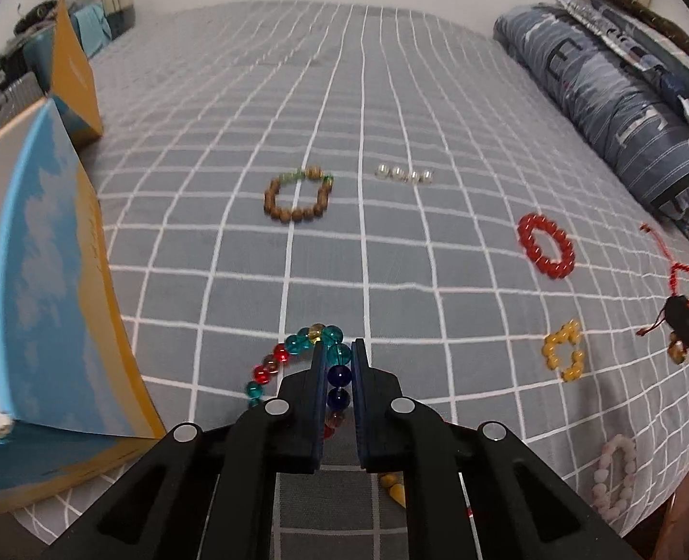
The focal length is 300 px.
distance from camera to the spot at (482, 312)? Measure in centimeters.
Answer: 19.0 centimetres
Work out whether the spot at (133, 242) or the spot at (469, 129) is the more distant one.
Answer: The spot at (469, 129)
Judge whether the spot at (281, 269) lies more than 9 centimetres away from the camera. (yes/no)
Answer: Yes
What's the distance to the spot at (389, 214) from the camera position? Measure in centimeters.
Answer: 22.5 centimetres
